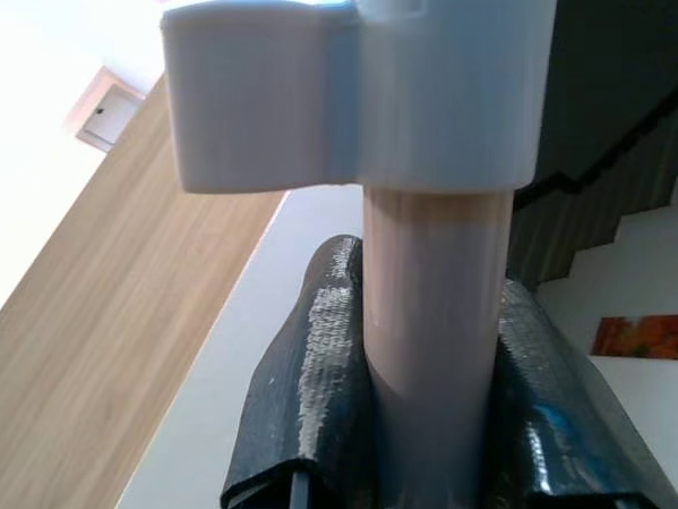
Between the spot at pixel (289, 98) and the spot at pixel (119, 245), the more distant from the lens is the spot at pixel (119, 245).
The spot at pixel (280, 62) has a depth from the camera of 2.5 inches.
Seen from the camera, the spot at pixel (116, 317) lies at a depth of 39.7 inches.
Measured from the camera, the spot at pixel (511, 321) is 2.6 inches away.
The spot at pixel (100, 380) has a depth from the camera of 38.2 inches.
The z-distance from the camera to the spot at pixel (94, 393) is 37.9 inches.
The real-world distance between the spot at pixel (280, 62) and the spot at pixel (100, 380) is approximately 42.4 inches.
